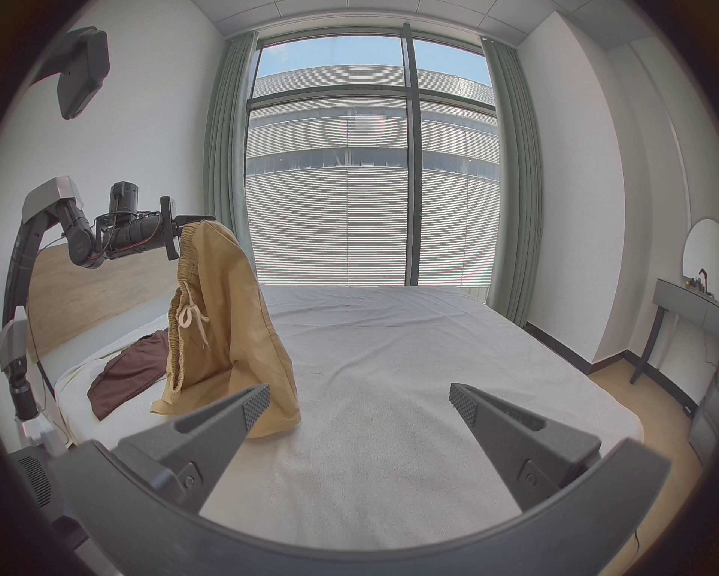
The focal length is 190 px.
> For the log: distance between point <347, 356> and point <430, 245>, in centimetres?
I'd say 115 centimetres.
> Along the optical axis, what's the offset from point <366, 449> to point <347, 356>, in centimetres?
30 centimetres more distance.
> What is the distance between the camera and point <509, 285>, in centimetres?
The camera is 135 centimetres from point <509, 285>.
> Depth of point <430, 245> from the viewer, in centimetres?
That's 143 centimetres.
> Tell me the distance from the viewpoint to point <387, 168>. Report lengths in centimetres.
That's 137 centimetres.
